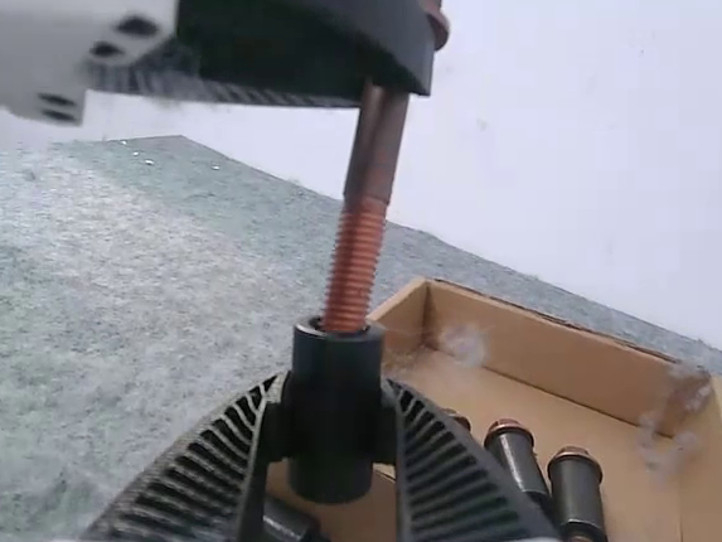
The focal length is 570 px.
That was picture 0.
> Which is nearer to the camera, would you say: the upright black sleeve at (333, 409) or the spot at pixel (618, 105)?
The upright black sleeve at (333, 409).
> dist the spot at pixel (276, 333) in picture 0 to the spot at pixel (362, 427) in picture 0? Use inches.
Approx. 8 in.
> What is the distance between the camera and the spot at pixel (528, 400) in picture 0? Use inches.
Approx. 12 in.
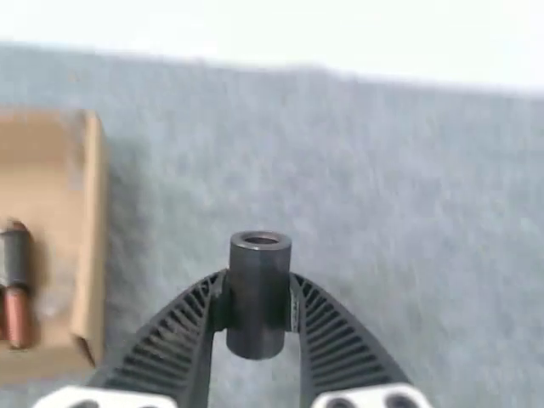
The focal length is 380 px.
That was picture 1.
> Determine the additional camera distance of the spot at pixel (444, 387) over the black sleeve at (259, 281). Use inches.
Approx. 5 in.
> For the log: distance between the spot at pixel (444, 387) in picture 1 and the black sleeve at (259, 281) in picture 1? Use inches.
Approx. 8 in.
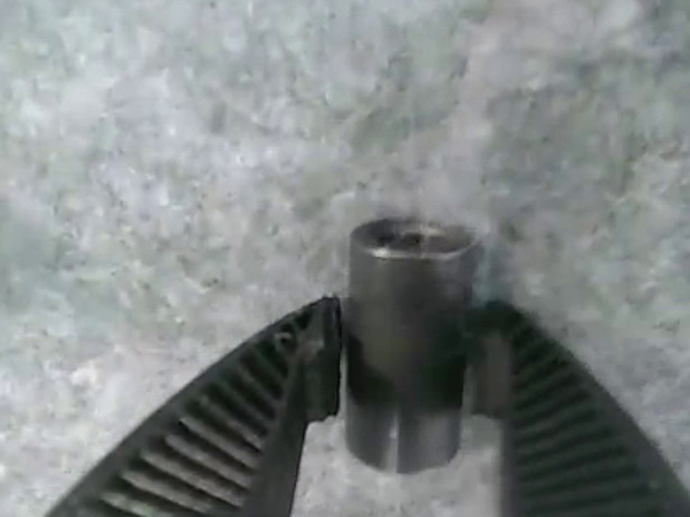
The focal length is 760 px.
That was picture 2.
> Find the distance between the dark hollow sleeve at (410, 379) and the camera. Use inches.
Approx. 4 in.
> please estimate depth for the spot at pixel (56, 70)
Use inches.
Approx. 5 in.
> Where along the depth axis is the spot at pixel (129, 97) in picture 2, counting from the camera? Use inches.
Approx. 5 in.
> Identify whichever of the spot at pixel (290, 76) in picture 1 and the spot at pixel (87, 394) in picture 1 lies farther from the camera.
The spot at pixel (290, 76) in picture 1.
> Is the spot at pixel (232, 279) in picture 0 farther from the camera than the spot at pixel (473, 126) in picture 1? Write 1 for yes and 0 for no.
0
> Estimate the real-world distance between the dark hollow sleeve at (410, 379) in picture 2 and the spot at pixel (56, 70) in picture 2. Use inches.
Approx. 3 in.
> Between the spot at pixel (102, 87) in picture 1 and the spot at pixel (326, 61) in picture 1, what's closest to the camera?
The spot at pixel (102, 87) in picture 1.
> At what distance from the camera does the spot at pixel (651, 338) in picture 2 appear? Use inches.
Approx. 5 in.
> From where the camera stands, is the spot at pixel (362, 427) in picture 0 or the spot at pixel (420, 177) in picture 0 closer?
The spot at pixel (362, 427) in picture 0.
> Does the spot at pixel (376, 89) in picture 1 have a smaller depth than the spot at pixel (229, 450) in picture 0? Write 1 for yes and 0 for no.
0
